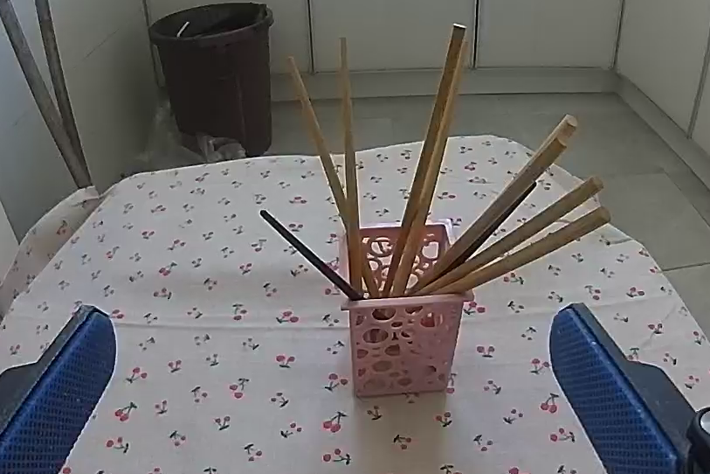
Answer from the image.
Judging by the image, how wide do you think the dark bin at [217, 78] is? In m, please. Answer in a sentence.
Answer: The dark bin at [217, 78] is approximately 0.218 m in width.
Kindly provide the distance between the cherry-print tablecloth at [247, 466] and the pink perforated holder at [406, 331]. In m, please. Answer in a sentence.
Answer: The pink perforated holder at [406, 331] lies at a distance from the cherry-print tablecloth at [247, 466] of about 0.138 m.
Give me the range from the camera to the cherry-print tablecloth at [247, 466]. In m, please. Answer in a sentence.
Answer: The scene depth at the cherry-print tablecloth at [247, 466] is 0.307 m.
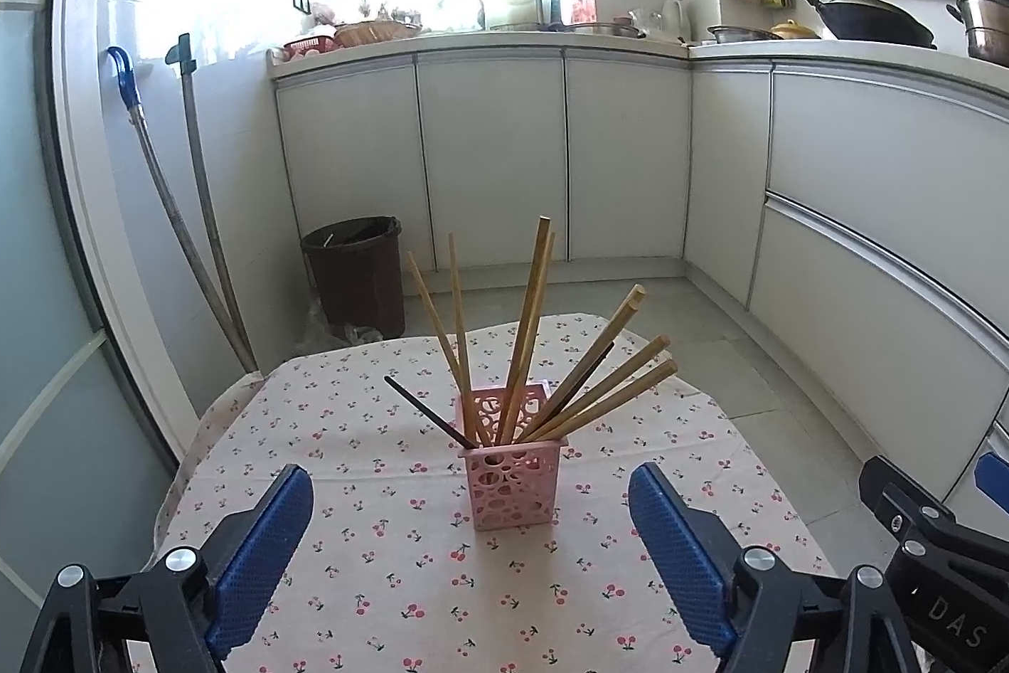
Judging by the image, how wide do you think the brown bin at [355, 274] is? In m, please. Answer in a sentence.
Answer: The brown bin at [355, 274] is approximately 0.221 m in width.
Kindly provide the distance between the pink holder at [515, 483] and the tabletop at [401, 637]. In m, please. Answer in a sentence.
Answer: The tabletop at [401, 637] lies at a distance from the pink holder at [515, 483] of about 0.146 m.
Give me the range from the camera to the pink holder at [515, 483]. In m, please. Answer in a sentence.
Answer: The scene depth at the pink holder at [515, 483] is 0.317 m.
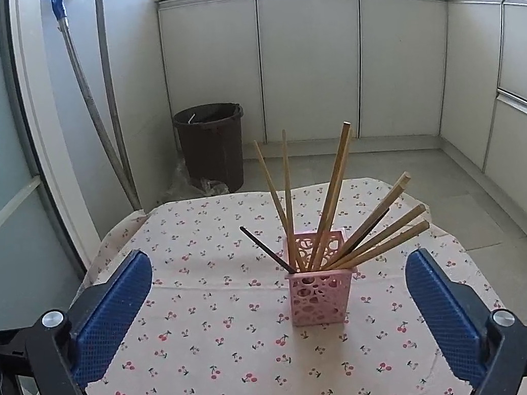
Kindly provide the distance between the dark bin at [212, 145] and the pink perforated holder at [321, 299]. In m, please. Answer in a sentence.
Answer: The pink perforated holder at [321, 299] lies at a distance from the dark bin at [212, 145] of about 0.796 m.
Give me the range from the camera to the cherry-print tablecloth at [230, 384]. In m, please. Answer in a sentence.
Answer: The scene depth at the cherry-print tablecloth at [230, 384] is 0.287 m.
